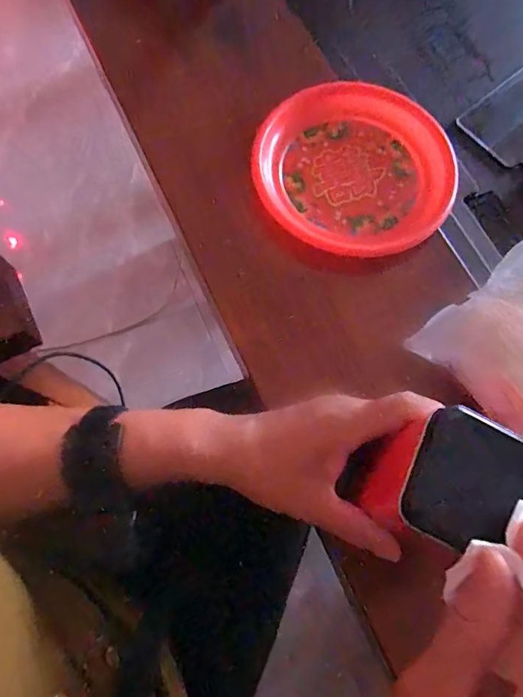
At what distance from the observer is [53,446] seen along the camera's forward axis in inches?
11.45

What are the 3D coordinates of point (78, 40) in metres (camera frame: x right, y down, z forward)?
(-0.622, -1.048, 1.556)

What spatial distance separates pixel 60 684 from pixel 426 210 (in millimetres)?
412

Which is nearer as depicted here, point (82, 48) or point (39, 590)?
point (39, 590)

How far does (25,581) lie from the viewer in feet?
0.92

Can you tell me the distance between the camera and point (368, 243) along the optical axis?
14.57 inches

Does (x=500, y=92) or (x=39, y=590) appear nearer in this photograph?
(x=39, y=590)

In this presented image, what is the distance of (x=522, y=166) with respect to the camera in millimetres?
427

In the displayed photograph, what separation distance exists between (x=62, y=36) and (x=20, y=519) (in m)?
1.83

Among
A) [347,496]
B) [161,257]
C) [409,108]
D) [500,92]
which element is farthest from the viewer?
[161,257]

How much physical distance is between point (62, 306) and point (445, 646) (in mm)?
1182

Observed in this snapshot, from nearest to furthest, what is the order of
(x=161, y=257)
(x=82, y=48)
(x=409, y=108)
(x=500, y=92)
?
(x=409, y=108) → (x=500, y=92) → (x=161, y=257) → (x=82, y=48)

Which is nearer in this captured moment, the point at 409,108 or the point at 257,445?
the point at 257,445

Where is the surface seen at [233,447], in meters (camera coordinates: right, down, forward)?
(-0.017, 0.060, 0.284)

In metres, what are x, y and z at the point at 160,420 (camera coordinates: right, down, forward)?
(-0.065, 0.046, 0.301)

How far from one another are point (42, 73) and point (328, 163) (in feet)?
5.66

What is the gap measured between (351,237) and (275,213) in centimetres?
6.6

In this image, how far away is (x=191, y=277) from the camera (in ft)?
3.62

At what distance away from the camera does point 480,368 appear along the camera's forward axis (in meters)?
0.31

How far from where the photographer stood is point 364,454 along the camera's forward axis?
0.27m

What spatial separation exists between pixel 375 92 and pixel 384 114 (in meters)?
0.02

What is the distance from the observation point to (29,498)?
11.22 inches

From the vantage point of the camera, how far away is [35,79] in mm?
1658
